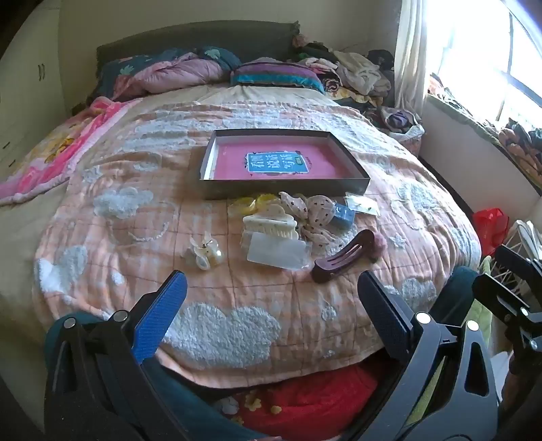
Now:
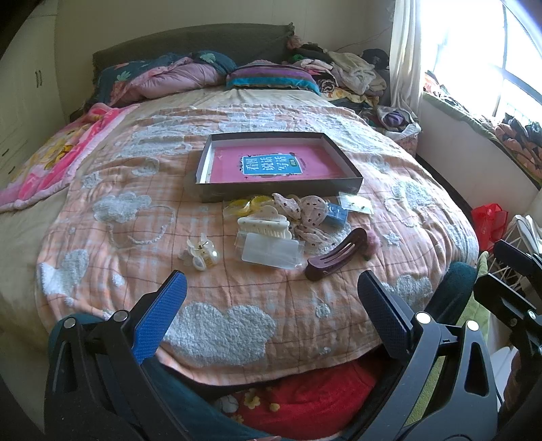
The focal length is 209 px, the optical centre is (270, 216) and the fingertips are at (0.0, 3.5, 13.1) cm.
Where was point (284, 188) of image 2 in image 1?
[289, 187]
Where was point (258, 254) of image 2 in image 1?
[264, 254]
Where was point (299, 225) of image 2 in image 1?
[306, 225]
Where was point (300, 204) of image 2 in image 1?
[307, 204]
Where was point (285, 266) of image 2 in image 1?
[291, 267]
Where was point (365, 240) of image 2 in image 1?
[372, 242]
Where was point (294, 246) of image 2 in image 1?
[301, 247]
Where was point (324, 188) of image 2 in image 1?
[331, 188]
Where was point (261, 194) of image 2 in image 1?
[267, 192]
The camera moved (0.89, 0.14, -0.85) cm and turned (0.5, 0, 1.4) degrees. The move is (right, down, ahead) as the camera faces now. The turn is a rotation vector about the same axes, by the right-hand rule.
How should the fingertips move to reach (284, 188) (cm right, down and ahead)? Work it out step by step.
In image 1: (289, 187)
Lens distortion: small
Corrected for the turn = (289, 187) rotated by (-0.5, 0, -1.4) degrees = (288, 188)
Disparity in x = 288 − 284 = 4 px, too small to triangulate
Depth by eye ≈ 34.7 cm
Right of the camera = (x − centre x) × depth / focal length = (284 − 270) × 34.7 / 209 = 2.3 cm
Down from the camera = (y − centre y) × depth / focal length = (188 − 216) × 34.7 / 209 = -4.6 cm
From the fingertips = (right, down, depth) − fingertips = (2.3, -4.6, 34.7) − (0.0, 3.5, 13.1) = (2.3, -8.1, 21.6) cm
Between the fingers? no
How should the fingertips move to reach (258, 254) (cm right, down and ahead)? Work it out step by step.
In image 1: (264, 254)
Lens distortion: small
Corrected for the turn = (264, 254) rotated by (-0.5, 0, -1.4) degrees = (265, 256)
Disparity in x = 265 − 258 = 7 px, too small to triangulate
Depth by eye ≈ 26.7 cm
Right of the camera = (x − centre x) × depth / focal length = (258 − 270) × 26.7 / 209 = -1.5 cm
Down from the camera = (y − centre y) × depth / focal length = (254 − 216) × 26.7 / 209 = 4.9 cm
From the fingertips = (right, down, depth) − fingertips = (-1.5, 4.9, 26.7) − (0.0, 3.5, 13.1) = (-1.5, 1.4, 13.6) cm
Between the fingers? no
